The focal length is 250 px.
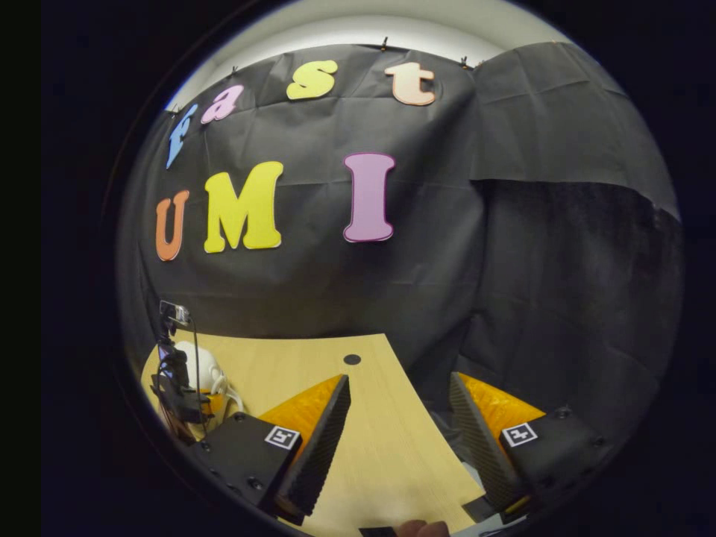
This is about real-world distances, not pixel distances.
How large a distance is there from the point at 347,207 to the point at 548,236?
68.4 cm

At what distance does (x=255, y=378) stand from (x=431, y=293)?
70.0 centimetres

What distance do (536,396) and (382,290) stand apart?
2.609 feet

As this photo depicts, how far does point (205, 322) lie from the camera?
776mm

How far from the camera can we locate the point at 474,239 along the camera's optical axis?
847 mm

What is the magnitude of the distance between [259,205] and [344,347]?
61.1 cm

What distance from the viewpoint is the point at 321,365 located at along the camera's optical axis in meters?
0.644

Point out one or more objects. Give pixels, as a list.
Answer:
- suitcase (199, 368)

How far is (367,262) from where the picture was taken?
78.9 centimetres

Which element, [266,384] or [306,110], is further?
[306,110]

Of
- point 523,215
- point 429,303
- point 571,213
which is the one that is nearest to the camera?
point 571,213

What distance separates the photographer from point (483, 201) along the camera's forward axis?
83.2cm

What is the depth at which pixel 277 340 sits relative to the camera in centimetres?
79.4

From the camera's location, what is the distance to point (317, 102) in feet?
2.241

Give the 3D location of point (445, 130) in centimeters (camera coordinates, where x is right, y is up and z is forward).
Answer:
(32.2, 64.4, 74.7)

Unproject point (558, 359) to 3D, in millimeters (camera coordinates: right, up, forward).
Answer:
(671, -366, 527)

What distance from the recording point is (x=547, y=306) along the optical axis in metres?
0.590

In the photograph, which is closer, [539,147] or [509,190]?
[539,147]
